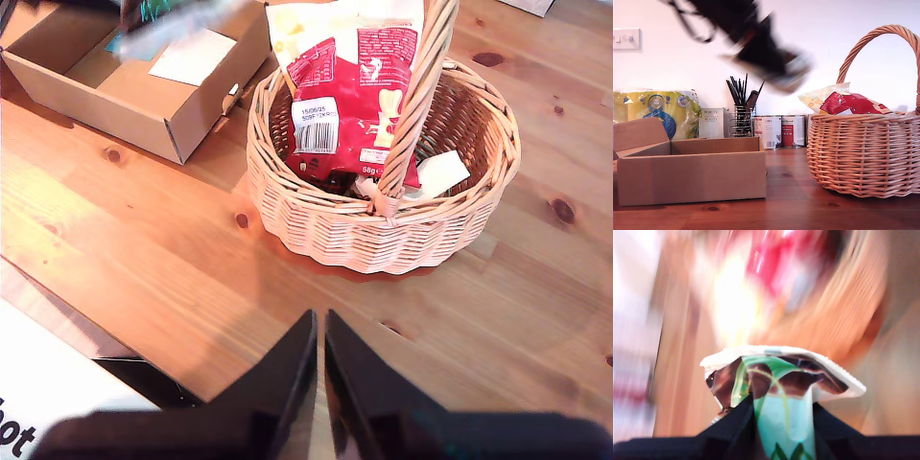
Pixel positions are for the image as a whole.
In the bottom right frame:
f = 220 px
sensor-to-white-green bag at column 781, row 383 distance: 4 in.
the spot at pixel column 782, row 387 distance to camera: 4 in.
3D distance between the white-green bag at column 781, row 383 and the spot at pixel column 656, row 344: 23 in.
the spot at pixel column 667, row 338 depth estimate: 22 in.
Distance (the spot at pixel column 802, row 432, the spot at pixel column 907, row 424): 8 in.
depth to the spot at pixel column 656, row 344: 23 in.
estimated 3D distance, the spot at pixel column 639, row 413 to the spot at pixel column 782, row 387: 21 in.
